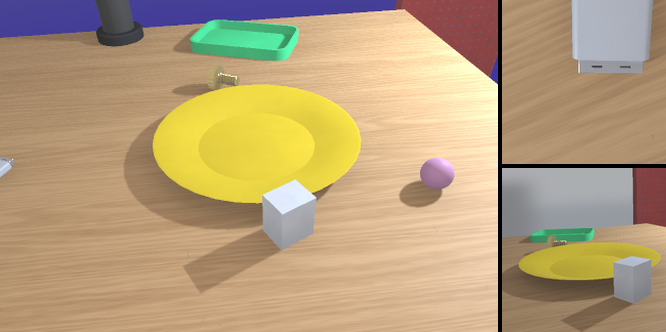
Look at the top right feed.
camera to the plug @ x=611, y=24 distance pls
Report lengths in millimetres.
209
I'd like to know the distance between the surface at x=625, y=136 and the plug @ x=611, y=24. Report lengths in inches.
2.8
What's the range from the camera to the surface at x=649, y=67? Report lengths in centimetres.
23.0
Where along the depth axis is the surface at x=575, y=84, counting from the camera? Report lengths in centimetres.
23.6
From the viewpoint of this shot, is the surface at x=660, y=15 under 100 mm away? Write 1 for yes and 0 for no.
0
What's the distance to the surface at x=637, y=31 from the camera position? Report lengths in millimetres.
211
